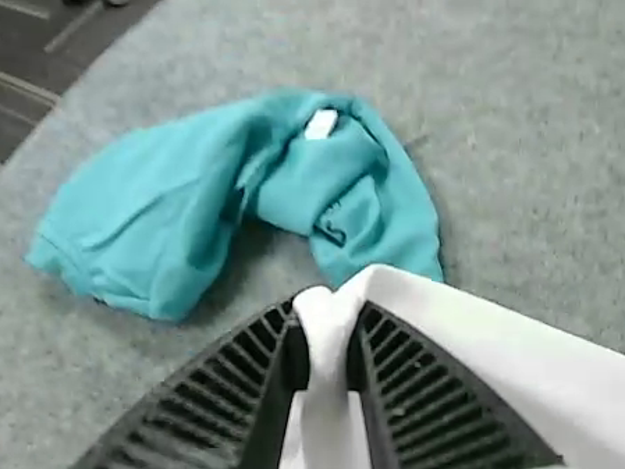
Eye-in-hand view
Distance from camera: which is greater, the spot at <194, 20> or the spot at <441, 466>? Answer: The spot at <194, 20>.
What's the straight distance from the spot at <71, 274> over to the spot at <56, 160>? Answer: 120 mm.
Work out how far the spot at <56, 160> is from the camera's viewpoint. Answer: 432 mm.
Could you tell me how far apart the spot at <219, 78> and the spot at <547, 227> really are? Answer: 243 mm.
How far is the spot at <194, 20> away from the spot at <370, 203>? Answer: 248 mm.
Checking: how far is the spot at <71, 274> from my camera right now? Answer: 345 mm.
